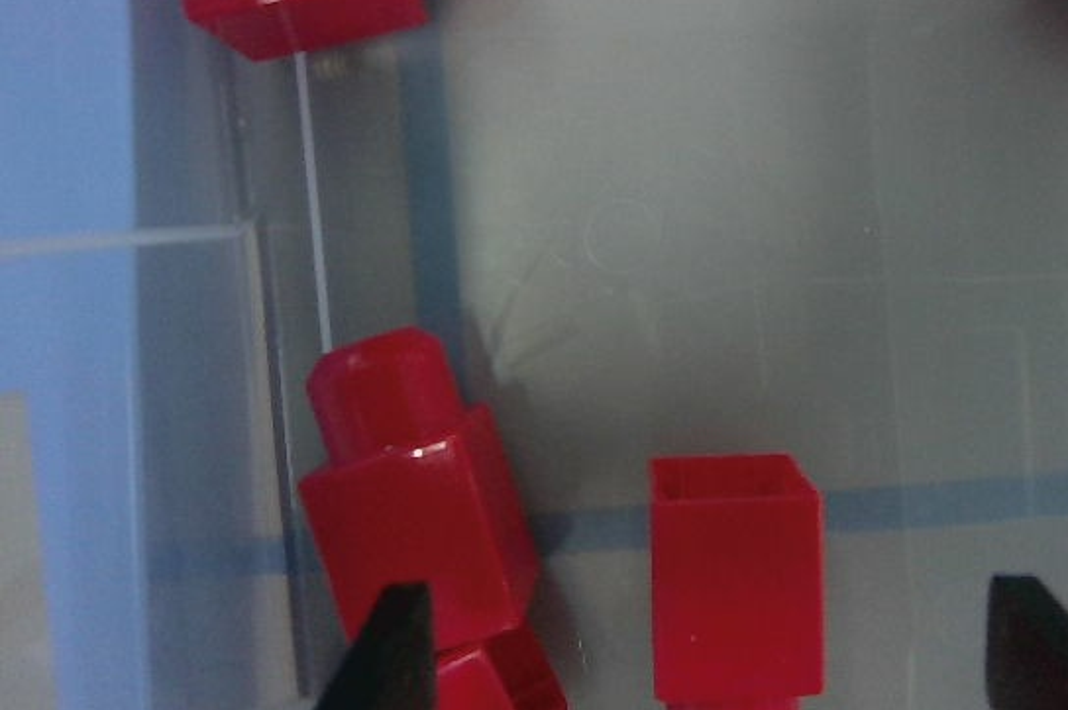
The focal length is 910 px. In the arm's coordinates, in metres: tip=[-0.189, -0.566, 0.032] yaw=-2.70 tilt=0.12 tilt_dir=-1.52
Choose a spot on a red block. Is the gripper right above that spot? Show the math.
Red block: pixel (735, 520)
Spot straight below the gripper: (701, 592)
Error right in the image ≈ 0.007 m
Error up in the image ≈ 0.012 m
Image right, in the arm's axes = (cos(yaw), sin(yaw)) = (cos(-2.70), sin(-2.70)) = (-0.904, -0.427)
Image up, in the arm's axes = (-sin(yaw), cos(yaw)) = (0.427, -0.904)
Move = error right * image right + error up * image up = 0.007 * (-0.904, -0.427) + 0.012 * (0.427, -0.904) = (-0.001, -0.014) m
New position = tip + move = (-0.189, -0.566) + (-0.001, -0.014) = (-0.190, -0.580) m
Length of the move = sqrt((-0.001)^2 + (-0.014)^2) = 0.014 m
Lined up (within 0.02 m)? 0.014 < 0.02, so yes
